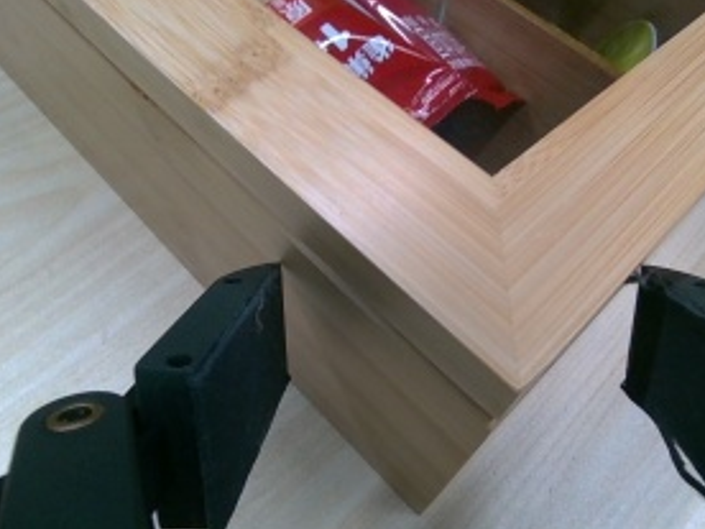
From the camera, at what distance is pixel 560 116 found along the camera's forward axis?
5.12 inches

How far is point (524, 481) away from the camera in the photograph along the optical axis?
0.457 ft

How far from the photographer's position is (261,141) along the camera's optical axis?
3.27 inches

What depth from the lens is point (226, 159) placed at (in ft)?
0.301

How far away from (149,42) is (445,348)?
6.9 cm

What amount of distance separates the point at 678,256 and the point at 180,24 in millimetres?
169

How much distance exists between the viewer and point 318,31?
107 mm

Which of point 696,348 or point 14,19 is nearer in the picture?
point 696,348

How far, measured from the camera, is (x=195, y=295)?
0.551 ft

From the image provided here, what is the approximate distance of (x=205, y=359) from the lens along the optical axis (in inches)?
2.76

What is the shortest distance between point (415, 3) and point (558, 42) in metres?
0.037

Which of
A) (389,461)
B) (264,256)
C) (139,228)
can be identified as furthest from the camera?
(139,228)

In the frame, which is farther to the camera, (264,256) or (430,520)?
(430,520)

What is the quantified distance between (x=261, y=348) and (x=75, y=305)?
10.2cm

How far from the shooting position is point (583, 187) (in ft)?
0.262

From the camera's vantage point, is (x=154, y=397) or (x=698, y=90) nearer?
(x=154, y=397)

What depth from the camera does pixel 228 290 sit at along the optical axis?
0.086 metres

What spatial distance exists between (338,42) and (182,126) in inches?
1.29

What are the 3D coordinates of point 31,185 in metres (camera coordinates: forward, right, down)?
(0.188, -0.102, -0.025)

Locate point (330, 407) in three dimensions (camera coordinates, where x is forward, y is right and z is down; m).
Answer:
(0.138, -0.005, 0.035)

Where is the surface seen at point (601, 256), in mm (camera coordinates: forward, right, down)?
(74, 35, -1)

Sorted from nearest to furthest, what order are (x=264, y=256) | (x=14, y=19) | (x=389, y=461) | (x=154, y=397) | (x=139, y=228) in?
(x=154, y=397) < (x=264, y=256) < (x=389, y=461) < (x=14, y=19) < (x=139, y=228)

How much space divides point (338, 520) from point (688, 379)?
0.297 ft
